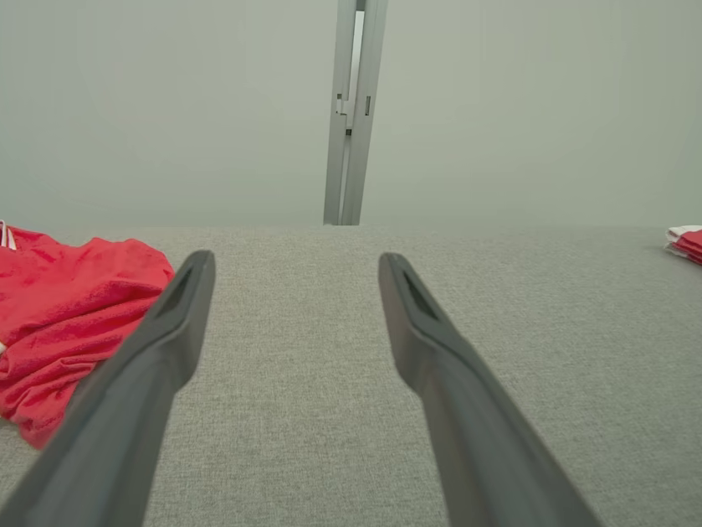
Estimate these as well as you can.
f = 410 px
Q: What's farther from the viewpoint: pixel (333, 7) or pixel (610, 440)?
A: Pixel (333, 7).
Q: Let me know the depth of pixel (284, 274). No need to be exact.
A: Estimated at 16 inches.
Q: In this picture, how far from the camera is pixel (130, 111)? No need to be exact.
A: That's 27 inches.
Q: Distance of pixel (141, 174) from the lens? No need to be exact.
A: Roughly 29 inches from the viewpoint.
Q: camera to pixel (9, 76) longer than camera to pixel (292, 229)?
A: Yes
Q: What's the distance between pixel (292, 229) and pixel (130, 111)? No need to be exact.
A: Somewhere around 17 inches.
